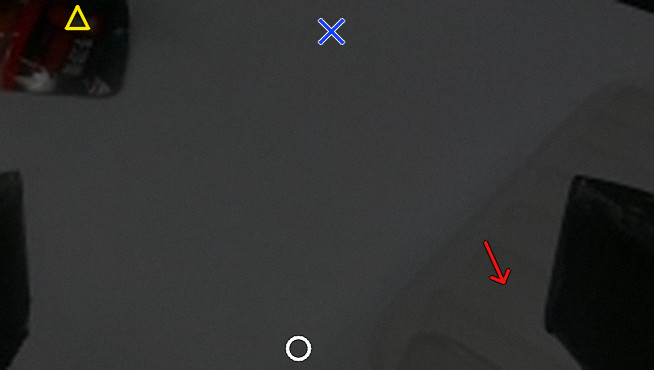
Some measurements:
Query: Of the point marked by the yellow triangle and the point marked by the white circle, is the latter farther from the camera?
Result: no
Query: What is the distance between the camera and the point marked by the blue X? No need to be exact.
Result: 46 cm
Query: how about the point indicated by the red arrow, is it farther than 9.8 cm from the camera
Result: yes
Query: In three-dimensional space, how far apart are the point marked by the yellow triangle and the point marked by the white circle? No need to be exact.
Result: 25 cm
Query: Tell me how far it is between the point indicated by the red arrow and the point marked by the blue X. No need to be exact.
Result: 26 cm
